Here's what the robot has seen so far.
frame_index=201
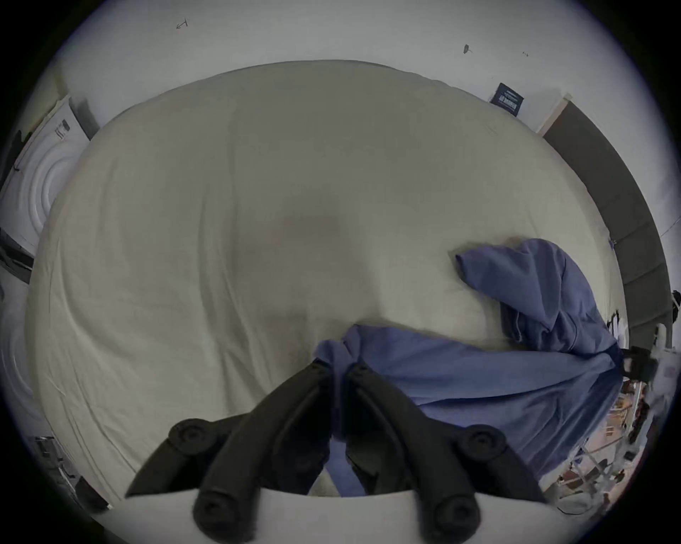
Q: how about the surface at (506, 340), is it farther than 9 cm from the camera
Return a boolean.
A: True
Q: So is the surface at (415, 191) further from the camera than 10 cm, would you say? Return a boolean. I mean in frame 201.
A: True
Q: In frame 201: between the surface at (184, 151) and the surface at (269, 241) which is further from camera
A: surface at (184, 151)
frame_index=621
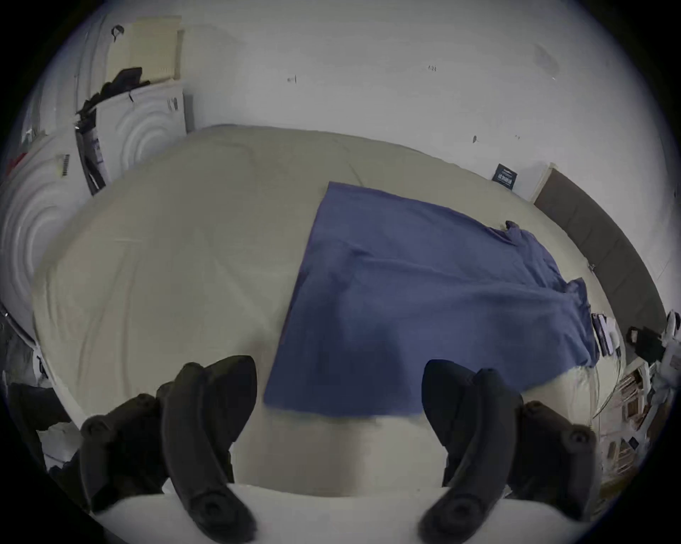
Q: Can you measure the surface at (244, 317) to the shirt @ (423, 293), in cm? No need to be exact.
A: 19
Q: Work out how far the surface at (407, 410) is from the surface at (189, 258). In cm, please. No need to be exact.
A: 28
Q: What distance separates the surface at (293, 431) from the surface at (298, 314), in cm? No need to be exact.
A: 10
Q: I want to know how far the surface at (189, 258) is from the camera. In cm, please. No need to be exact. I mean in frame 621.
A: 20
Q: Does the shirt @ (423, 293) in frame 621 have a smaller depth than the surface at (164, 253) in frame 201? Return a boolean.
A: False
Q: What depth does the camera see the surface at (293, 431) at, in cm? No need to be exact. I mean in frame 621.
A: 12
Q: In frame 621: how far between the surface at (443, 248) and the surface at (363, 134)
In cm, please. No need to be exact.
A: 88
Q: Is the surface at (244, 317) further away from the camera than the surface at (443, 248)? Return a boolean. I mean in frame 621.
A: False
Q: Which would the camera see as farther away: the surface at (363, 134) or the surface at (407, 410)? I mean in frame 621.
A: surface at (363, 134)
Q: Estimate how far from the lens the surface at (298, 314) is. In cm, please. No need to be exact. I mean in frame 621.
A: 18
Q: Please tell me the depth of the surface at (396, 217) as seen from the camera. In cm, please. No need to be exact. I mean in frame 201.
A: 17
